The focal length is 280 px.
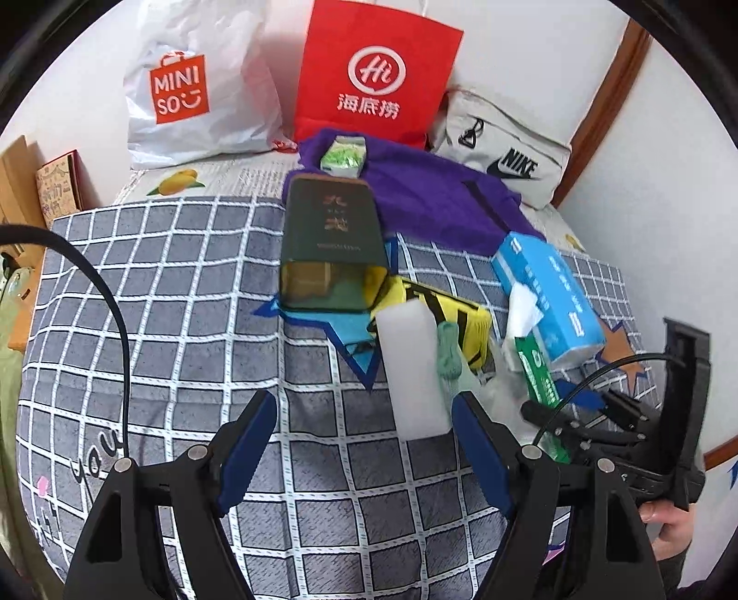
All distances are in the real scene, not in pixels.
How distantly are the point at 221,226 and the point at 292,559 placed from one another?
29.3 centimetres

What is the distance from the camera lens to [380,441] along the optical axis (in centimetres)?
18.5

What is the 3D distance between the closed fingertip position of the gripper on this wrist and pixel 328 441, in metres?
0.070

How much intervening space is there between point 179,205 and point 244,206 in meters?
0.077

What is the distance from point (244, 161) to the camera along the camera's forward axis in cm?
34.5

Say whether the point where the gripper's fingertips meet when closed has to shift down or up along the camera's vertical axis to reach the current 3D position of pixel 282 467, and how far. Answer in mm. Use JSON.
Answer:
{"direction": "down", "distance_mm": 57}

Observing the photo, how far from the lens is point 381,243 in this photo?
20.9cm

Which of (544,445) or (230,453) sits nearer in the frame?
(230,453)

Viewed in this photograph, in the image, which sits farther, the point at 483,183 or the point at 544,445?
the point at 483,183

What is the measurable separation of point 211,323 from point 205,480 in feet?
0.543

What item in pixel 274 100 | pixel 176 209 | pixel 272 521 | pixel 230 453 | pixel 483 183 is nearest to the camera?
pixel 230 453

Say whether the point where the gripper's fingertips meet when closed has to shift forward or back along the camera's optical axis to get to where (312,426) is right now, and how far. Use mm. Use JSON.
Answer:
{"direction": "forward", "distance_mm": 48}

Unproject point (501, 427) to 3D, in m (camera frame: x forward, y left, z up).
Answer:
(0.084, -0.047, -0.036)

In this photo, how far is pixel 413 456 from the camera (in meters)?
0.184

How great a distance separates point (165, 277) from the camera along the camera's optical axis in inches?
8.41

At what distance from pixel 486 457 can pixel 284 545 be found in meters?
0.141

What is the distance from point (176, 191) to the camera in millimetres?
281

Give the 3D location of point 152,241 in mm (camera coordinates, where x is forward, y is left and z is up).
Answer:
(225, 218, 82)

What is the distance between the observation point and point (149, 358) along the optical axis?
0.565ft

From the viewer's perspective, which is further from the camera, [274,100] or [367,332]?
[274,100]

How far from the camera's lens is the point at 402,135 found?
1.300 ft

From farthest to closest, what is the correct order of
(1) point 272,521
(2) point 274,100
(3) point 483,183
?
(3) point 483,183 > (2) point 274,100 > (1) point 272,521

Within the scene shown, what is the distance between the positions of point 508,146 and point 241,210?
467 millimetres

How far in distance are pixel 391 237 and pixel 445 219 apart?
0.218ft

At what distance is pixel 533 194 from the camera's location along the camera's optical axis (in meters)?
0.474

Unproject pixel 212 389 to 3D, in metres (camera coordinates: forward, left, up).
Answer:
(0.174, 0.106, -0.048)

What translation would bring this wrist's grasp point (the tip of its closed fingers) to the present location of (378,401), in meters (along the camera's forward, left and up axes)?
(0.070, -0.011, -0.024)
